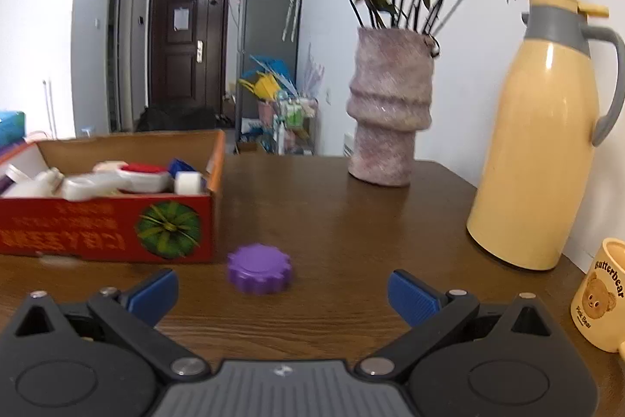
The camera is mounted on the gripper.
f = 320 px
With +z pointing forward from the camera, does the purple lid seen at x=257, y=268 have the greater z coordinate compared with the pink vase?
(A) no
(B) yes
(A)
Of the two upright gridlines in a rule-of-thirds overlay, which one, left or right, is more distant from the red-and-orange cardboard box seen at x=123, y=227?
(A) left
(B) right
(B)
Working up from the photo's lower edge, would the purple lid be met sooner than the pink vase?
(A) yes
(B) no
(A)
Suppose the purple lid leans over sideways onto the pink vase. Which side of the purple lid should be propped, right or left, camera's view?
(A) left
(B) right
(B)
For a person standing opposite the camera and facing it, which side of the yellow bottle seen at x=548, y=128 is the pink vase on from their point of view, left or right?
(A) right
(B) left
(A)
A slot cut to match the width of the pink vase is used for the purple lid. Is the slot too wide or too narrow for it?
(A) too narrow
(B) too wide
(B)
